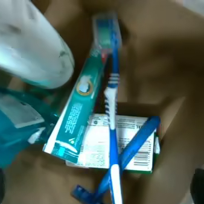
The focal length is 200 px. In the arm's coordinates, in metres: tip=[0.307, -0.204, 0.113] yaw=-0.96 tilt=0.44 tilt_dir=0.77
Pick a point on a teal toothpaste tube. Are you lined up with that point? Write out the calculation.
Teal toothpaste tube: at (80, 105)
Where the gripper would land: (104, 142)
Error right in the image ≈ -0.022 m
Error up in the image ≈ 0.035 m
Image right, in the arm's axes = (cos(yaw), sin(yaw)) = (cos(-0.96), sin(-0.96)) = (0.574, -0.819)
Image up, in the arm's axes = (-sin(yaw), cos(yaw)) = (0.819, 0.574)
Move = error right · image right + error up · image up = -0.022 · (0.574, -0.819) + 0.035 · (0.819, 0.574) = (0.016, 0.038) m
Goal = tip + move = (0.307, -0.204) + (0.016, 0.038) = (0.323, -0.166) m
Distance to move = √(0.016² + 0.038²) = 0.041 m
Lined up (within 0.02 m)? 0.041 ≥ 0.02, so no
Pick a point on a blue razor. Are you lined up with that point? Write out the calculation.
Blue razor: at (137, 148)
Where the gripper would land: (104, 142)
Error right in the image ≈ 0.032 m
Error up in the image ≈ -0.004 m
Image right, in the arm's axes = (cos(yaw), sin(yaw)) = (cos(-0.96), sin(-0.96)) = (0.574, -0.819)
Image up, in the arm's axes = (-sin(yaw), cos(yaw)) = (0.819, 0.574)
Move = error right · image right + error up · image up = 0.032 · (0.574, -0.819) + (-0.004) · (0.819, 0.574) = (0.015, -0.029) m
Goal = tip + move = (0.307, -0.204) + (0.015, -0.029) = (0.322, -0.233) m
Distance to move = √(0.015² + (-0.029)²) = 0.033 m
Lined up (within 0.02 m)? 0.033 ≥ 0.02, so no
